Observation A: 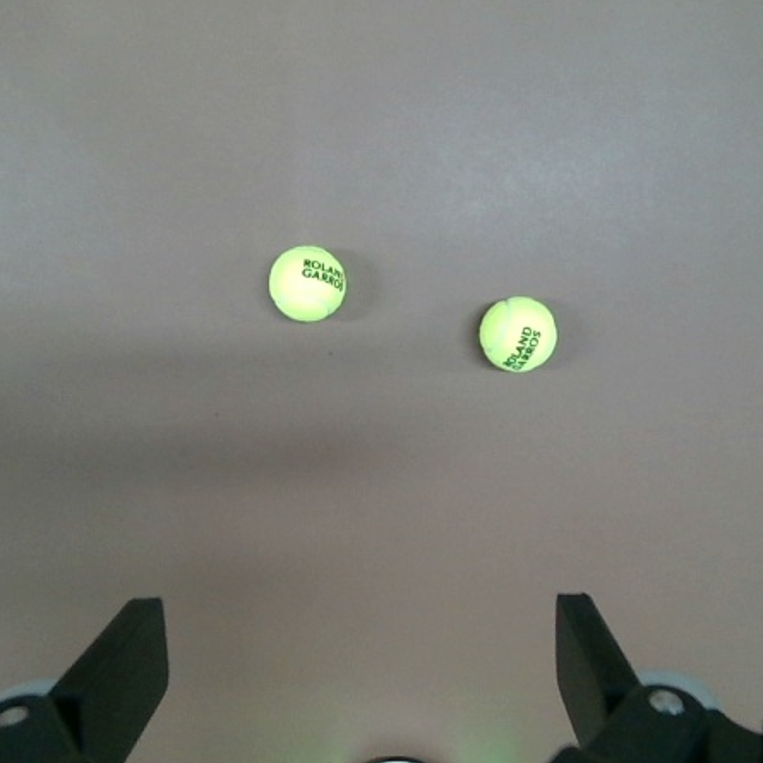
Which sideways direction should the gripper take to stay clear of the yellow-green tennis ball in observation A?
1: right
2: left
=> 2
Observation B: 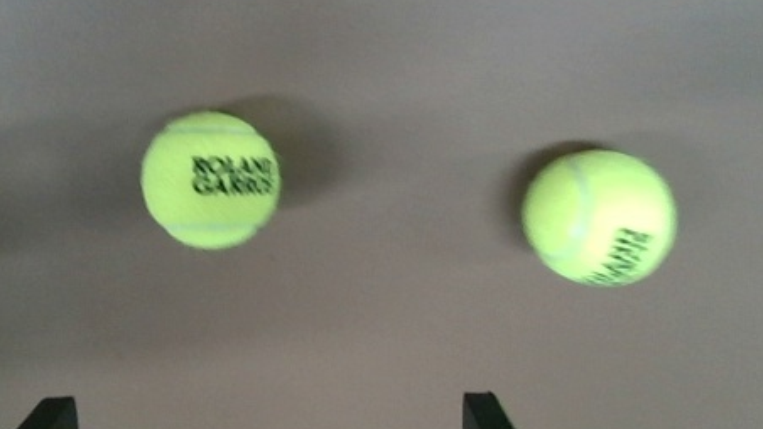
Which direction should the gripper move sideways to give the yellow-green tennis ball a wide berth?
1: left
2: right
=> 1
